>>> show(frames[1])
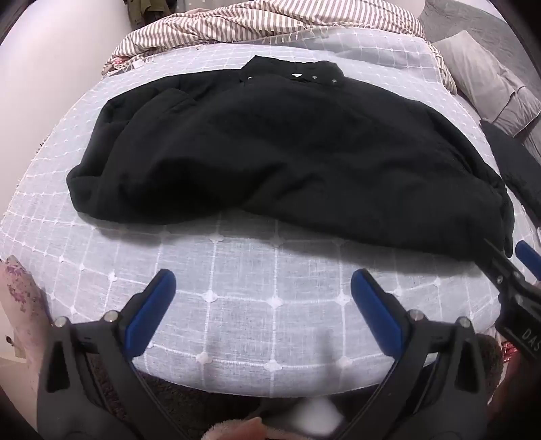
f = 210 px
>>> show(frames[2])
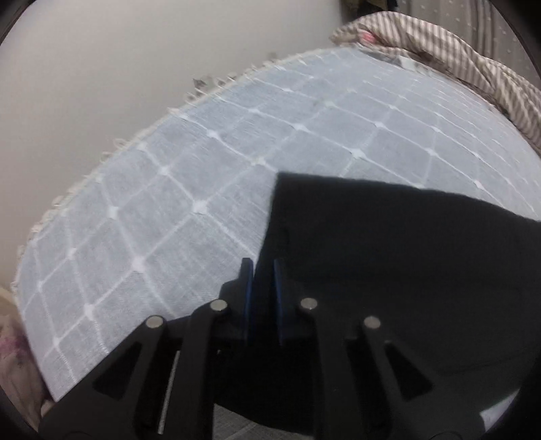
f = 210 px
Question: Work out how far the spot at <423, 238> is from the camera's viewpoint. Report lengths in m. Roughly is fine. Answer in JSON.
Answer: {"answer_m": 0.12}

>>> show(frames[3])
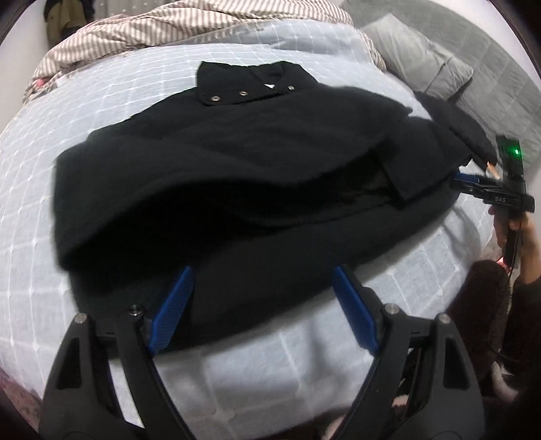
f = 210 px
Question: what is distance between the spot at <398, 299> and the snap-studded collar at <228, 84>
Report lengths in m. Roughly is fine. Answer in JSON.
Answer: {"answer_m": 0.39}

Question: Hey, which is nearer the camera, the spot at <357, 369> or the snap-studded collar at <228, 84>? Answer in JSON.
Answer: {"answer": "spot at <357, 369>"}

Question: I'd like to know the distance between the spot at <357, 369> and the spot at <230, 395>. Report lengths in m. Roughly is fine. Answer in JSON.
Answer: {"answer_m": 0.11}

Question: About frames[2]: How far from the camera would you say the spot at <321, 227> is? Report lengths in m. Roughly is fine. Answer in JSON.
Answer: {"answer_m": 0.13}

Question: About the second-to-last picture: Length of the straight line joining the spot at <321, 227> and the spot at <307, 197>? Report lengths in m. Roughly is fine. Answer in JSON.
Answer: {"answer_m": 0.02}

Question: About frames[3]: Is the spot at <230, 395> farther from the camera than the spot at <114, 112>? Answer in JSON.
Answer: {"answer": false}

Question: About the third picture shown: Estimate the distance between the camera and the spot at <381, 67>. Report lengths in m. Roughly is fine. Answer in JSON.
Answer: {"answer_m": 0.71}

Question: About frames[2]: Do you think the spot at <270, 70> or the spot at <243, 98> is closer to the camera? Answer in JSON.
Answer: {"answer": "spot at <243, 98>"}

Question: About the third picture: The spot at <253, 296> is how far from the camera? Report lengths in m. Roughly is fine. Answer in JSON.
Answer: {"answer_m": 0.14}

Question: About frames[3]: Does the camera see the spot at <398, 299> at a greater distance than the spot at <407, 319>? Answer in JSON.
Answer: {"answer": true}

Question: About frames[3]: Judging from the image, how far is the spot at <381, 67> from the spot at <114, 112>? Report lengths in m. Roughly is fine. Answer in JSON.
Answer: {"answer_m": 1.14}

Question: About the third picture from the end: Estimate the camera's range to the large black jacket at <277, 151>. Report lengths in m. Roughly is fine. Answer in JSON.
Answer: {"answer_m": 0.19}

